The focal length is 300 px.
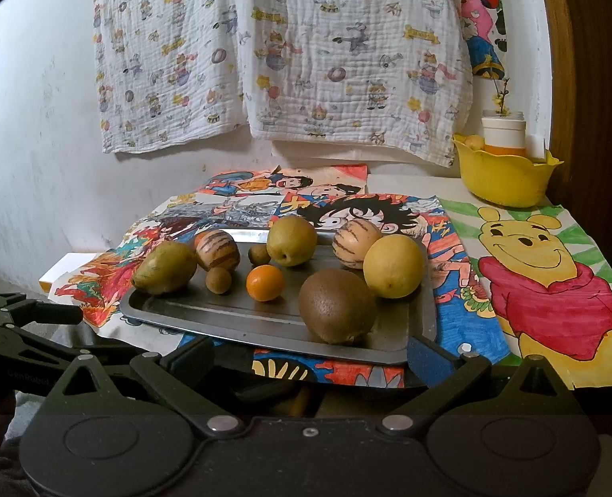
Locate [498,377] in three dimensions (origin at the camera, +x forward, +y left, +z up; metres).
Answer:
(0.071, -0.059, -0.039)

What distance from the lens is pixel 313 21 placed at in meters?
0.479

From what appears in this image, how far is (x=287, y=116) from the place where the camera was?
56.9cm

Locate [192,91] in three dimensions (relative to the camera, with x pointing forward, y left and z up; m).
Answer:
(0.616, 0.275, 0.384)

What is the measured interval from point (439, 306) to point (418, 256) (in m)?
0.048

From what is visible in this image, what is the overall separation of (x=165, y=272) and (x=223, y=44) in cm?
53.9

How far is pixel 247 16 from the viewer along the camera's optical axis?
45.9 centimetres

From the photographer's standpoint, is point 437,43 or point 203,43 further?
point 203,43

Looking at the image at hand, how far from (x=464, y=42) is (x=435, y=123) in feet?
0.636

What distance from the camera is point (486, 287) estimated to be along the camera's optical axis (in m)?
0.260

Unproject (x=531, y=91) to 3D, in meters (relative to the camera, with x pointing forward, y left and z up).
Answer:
(0.438, -0.483, 0.350)

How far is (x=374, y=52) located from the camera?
1.604 feet

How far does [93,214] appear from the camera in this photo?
0.921 meters

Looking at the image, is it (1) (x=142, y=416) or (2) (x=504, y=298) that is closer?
(1) (x=142, y=416)

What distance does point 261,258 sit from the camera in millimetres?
331

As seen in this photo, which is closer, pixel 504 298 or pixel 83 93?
pixel 504 298

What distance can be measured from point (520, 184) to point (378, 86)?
0.328 m

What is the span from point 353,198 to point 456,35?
0.391 metres

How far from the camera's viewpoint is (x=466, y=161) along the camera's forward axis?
451 mm

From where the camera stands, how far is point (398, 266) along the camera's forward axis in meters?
0.241

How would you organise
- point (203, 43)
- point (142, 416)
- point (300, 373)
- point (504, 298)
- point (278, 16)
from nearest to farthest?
point (142, 416) < point (300, 373) < point (504, 298) < point (278, 16) < point (203, 43)

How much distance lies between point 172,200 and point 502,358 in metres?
0.596

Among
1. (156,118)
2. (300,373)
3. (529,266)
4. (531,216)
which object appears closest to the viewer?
(300,373)
